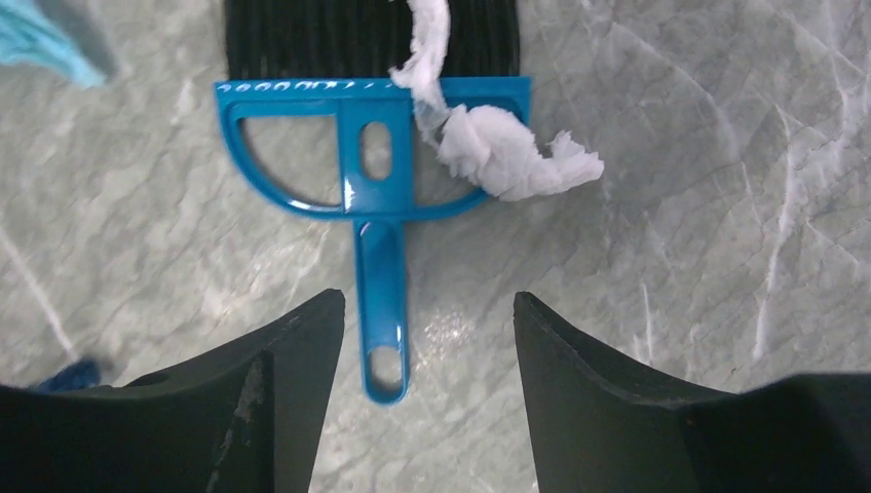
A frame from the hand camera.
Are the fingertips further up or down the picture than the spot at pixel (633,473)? up
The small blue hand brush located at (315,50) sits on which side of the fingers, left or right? left
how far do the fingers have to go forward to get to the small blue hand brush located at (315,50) 6.3 cm
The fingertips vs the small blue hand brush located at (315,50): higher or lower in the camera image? lower
